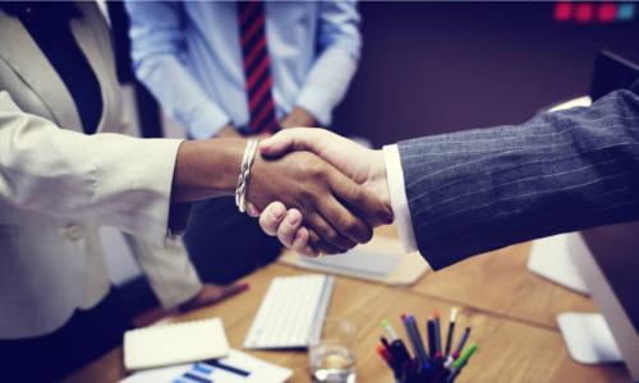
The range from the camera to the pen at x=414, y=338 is 1.29 m.
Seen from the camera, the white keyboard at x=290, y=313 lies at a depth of 1.54 m.
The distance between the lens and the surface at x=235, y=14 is 2.14 m.
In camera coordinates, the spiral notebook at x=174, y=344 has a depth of 1.41 m.
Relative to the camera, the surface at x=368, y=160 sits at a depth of 1.43 m.
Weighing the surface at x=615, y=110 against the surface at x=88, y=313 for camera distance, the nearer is the surface at x=615, y=110.
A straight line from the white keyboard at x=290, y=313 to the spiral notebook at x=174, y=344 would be 0.22 m long.
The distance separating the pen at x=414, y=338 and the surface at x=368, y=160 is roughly 0.30 m.
